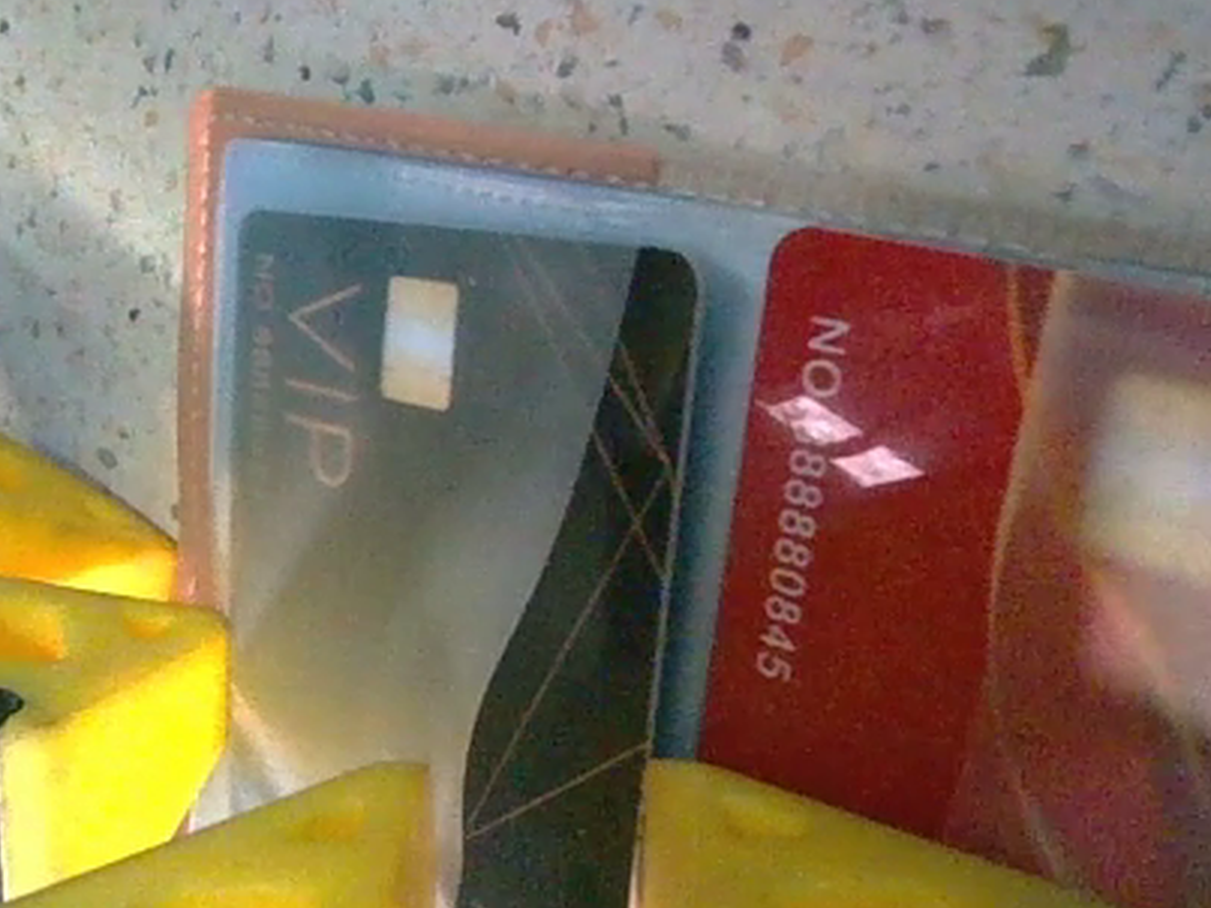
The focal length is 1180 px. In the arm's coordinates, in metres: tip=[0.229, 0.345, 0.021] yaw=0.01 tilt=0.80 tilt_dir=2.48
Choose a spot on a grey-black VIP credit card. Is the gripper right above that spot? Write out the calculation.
Grey-black VIP credit card: pixel (458, 404)
Spot straight below the gripper: (568, 806)
Offset right in the picture ≈ -0.011 m
Offset up in the picture ≈ 0.033 m
Picture right, in the arm's axes = (cos(yaw), sin(yaw)) = (cos(0.01), sin(0.01)) = (1.000, 0.010)
Picture up, in the arm's axes = (-sin(yaw), cos(yaw)) = (-0.010, 1.000)
Move = offset right * picture right + offset up * picture up = -0.011 * (1.000, 0.010) + 0.033 * (-0.010, 1.000) = (-0.011, 0.033) m
Goal = tip + move = (0.229, 0.345) + (-0.011, 0.033) = (0.218, 0.378) m
Length of the move = sqrt((-0.011)^2 + 0.033^2) = 0.035 m
Lined up (within 0.02 m)? 0.035 >= 0.02, so no
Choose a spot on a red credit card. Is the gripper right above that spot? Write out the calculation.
Red credit card: pixel (896, 350)
Spot straight below the gripper: (568, 806)
Offset right in the picture ≈ 0.028 m
Offset up in the picture ≈ 0.036 m
Picture right, in the arm's axes = (cos(yaw), sin(yaw)) = (cos(0.01), sin(0.01)) = (1.000, 0.010)
Picture up, in the arm's axes = (-sin(yaw), cos(yaw)) = (-0.010, 1.000)
Move = offset right * picture right + offset up * picture up = 0.028 * (1.000, 0.010) + 0.036 * (-0.010, 1.000) = (0.028, 0.036) m
Goal = tip + move = (0.229, 0.345) + (0.028, 0.036) = (0.257, 0.381) m
Length of the move = sqrt(0.028^2 + 0.036^2) = 0.046 m
Lined up (within 0.02 m)? 0.046 >= 0.02, so no
